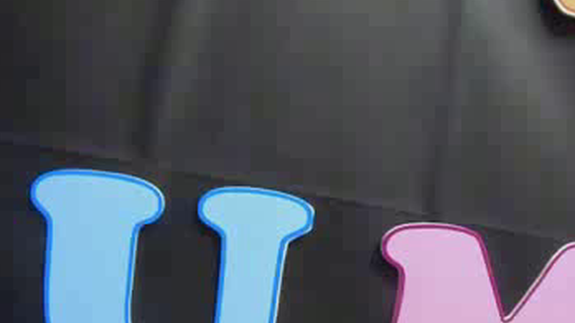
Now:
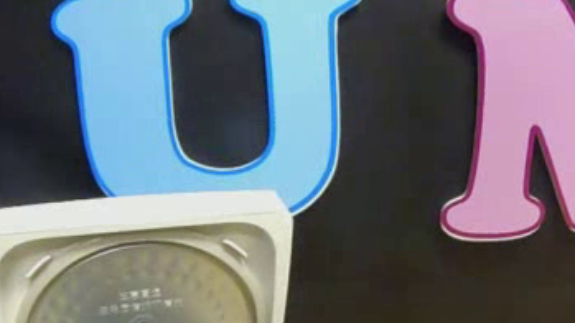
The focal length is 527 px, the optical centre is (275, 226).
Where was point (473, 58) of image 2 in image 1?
[395, 286]
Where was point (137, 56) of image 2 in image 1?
[107, 245]
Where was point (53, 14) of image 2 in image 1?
[35, 182]
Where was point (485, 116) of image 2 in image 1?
out of view
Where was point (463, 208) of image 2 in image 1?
out of view
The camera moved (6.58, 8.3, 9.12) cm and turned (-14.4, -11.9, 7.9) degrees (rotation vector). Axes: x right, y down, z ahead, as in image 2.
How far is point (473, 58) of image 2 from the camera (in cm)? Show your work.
In image 1: (395, 286)
Lens distortion: too large to triangulate
Estimated depth ≈ 46.1 cm
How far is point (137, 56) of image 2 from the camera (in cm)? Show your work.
In image 1: (107, 245)
Lens distortion: too large to triangulate
Estimated depth ≈ 51.1 cm
